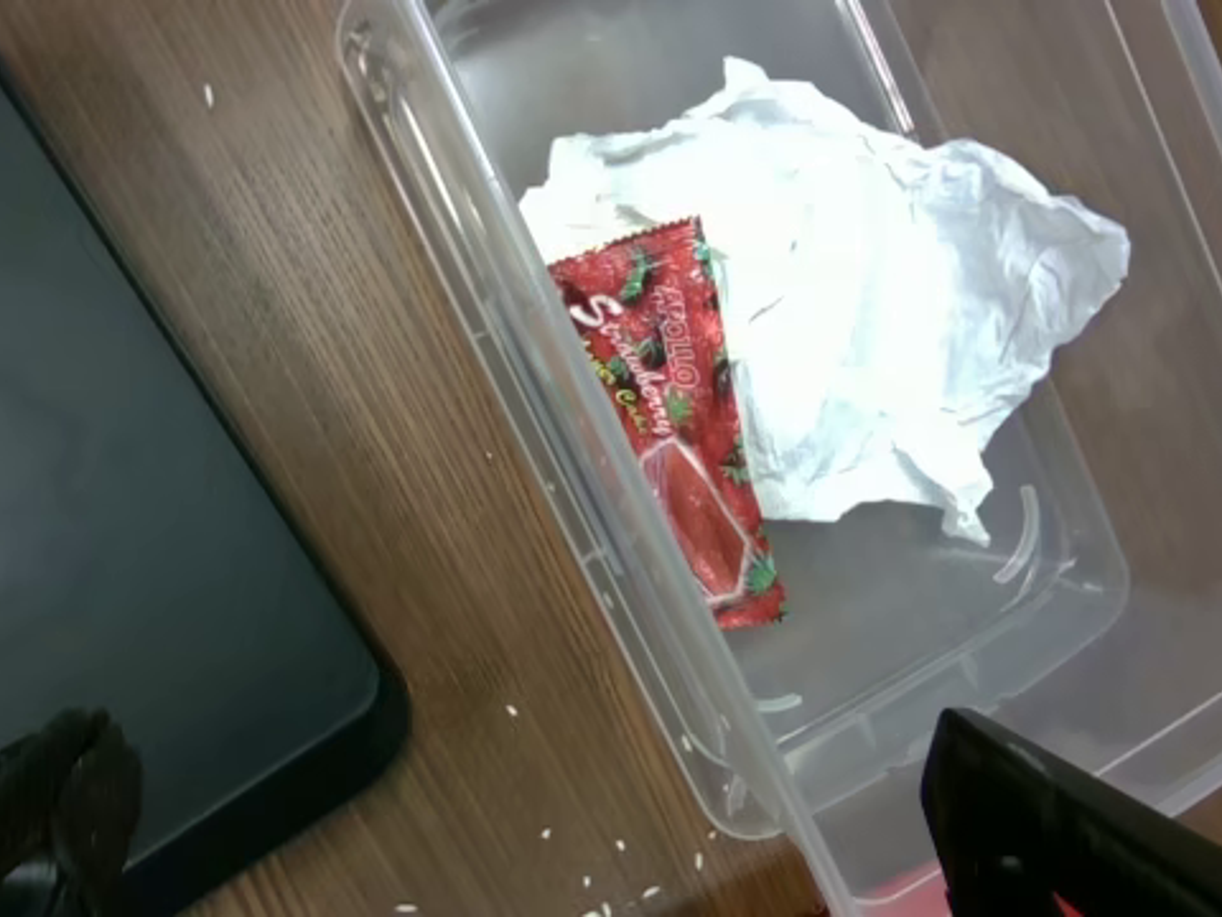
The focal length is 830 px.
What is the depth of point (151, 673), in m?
0.269
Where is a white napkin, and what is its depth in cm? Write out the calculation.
Location: (912, 271)
Edges: (551, 162), (1016, 404)
Size in the image = √((1016 − 551)² + (404 − 162)²) = 524 px
Physical size ≈ 18.3 cm
Depth = focal length × physical size / size in the image = 830 × 18.3 / 524 = 29.0 cm
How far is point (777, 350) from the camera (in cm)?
28.4
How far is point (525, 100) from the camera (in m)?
0.292
